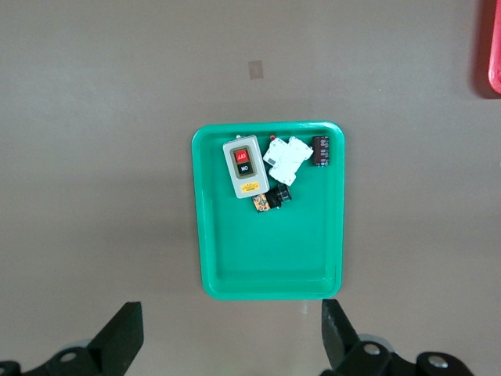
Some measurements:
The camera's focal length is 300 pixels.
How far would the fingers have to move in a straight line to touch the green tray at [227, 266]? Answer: 44.8 centimetres
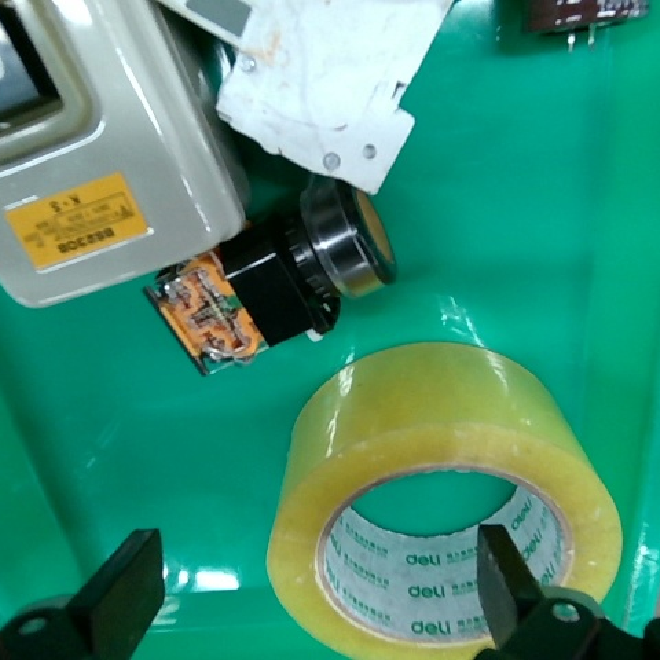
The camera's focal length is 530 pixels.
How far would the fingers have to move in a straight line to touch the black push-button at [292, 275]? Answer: 8.1 centimetres
